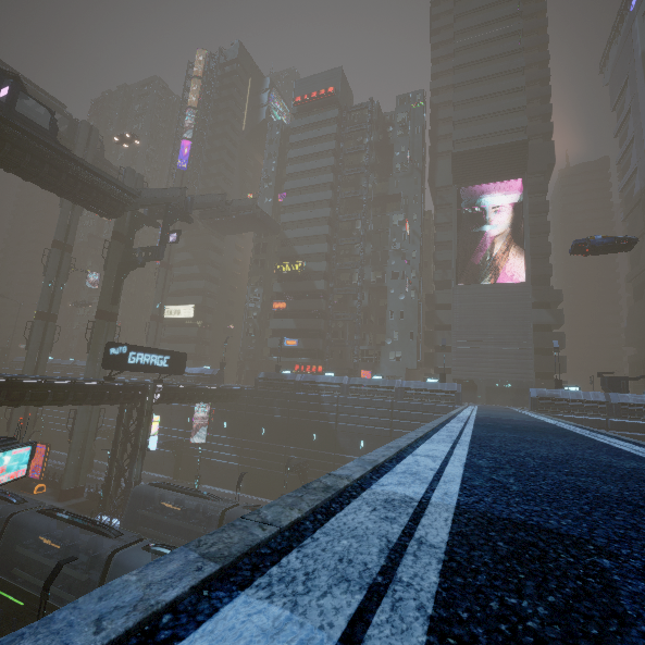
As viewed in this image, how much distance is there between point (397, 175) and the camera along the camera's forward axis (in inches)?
2146

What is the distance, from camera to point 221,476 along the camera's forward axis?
42.5m

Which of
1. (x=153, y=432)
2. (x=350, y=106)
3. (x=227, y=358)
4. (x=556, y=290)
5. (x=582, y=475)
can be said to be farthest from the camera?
(x=227, y=358)

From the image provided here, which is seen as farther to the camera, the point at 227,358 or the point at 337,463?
the point at 227,358

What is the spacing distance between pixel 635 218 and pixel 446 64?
42422 millimetres

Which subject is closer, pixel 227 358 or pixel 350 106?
pixel 350 106

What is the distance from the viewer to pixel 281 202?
207 feet

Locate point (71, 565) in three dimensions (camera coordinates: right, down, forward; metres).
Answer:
(-12.20, 11.78, 17.32)

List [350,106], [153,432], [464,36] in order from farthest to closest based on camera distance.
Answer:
[350,106] > [464,36] > [153,432]

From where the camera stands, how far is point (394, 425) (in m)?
35.2

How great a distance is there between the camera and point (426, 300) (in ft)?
165

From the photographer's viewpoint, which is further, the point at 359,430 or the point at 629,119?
the point at 629,119

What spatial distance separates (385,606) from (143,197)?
138 feet

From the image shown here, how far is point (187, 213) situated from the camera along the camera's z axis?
40528mm

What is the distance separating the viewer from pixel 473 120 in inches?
1833

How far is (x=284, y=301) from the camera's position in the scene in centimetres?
5494

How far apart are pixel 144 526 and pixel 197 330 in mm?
42476

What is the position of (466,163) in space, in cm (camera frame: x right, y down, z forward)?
(1961, -2171, 4686)

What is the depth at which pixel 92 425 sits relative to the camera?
37.0 meters

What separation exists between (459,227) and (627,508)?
70836 millimetres

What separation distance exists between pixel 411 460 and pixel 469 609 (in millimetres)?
3039

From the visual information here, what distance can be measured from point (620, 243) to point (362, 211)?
33.2 meters

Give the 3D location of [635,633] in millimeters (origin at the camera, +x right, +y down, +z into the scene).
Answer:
(1139, 1129, 1247)
